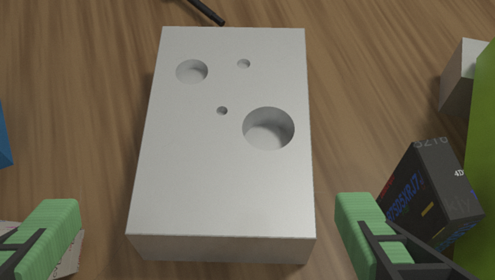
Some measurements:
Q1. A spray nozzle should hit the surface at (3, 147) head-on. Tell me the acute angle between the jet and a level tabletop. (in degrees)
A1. 0

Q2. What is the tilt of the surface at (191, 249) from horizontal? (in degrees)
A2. 90

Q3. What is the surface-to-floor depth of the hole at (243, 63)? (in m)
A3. 0.003

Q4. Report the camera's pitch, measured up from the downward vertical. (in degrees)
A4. 31

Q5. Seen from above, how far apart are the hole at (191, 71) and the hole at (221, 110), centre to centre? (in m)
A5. 0.031

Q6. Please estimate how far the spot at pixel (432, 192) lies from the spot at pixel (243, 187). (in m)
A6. 0.080

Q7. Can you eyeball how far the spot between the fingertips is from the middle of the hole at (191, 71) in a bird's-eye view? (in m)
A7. 0.110

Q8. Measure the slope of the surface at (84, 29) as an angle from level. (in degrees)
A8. 0

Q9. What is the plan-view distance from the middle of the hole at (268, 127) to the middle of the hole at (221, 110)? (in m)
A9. 0.026

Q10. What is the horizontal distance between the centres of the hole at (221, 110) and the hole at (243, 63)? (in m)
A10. 0.033

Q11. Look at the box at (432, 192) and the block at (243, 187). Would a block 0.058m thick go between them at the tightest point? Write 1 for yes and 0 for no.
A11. 0

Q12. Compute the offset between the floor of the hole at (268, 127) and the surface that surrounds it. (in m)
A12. 0.016

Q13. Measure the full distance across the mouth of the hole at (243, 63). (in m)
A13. 0.007

